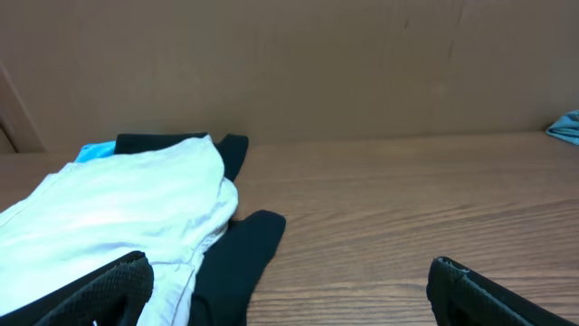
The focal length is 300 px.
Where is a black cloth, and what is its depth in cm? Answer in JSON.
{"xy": [240, 254], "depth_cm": 30.5}
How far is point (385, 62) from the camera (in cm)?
55.0
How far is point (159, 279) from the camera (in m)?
0.253
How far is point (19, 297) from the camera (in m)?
0.229
